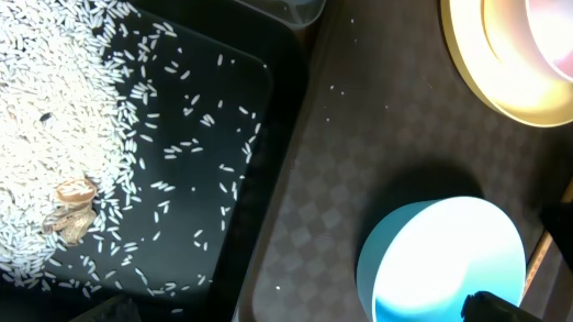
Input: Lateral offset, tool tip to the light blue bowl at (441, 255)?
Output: right by 0.110m
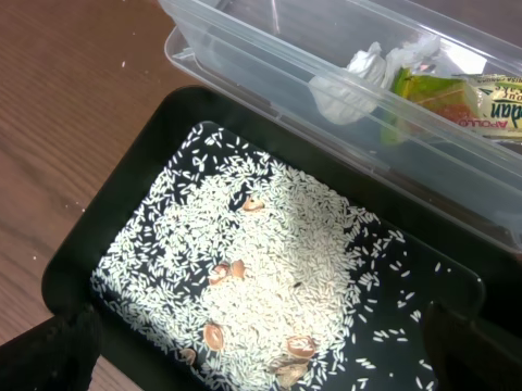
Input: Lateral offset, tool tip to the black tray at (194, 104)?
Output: left by 0.049m
